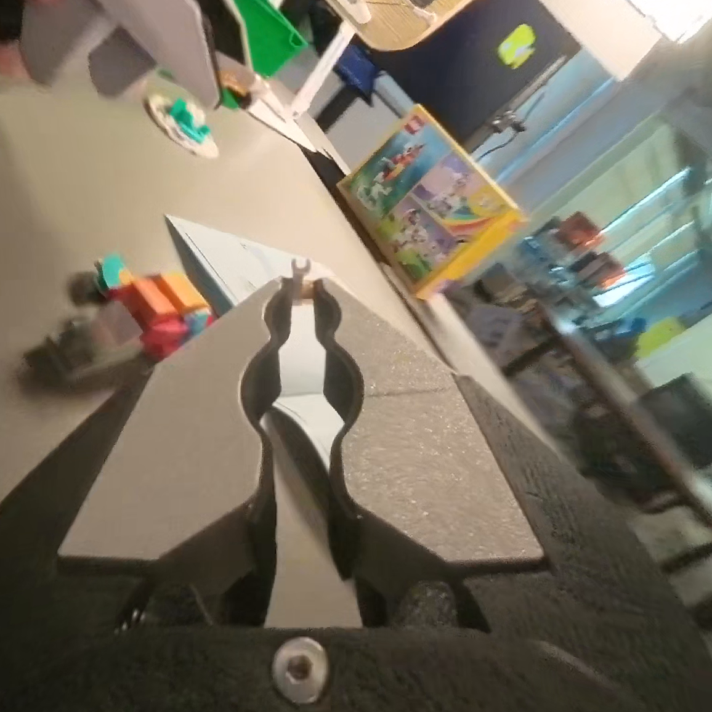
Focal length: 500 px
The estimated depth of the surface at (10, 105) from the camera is 0.22 meters.
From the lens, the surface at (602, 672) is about 0.06 meters away.
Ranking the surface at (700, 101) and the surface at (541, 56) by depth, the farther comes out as the surface at (700, 101).
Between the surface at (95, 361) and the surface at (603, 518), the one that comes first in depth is the surface at (603, 518).
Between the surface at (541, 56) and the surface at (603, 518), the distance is 2.39 meters.
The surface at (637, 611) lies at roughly 0.06 meters from the camera.
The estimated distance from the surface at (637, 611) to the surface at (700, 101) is 6.07 meters.
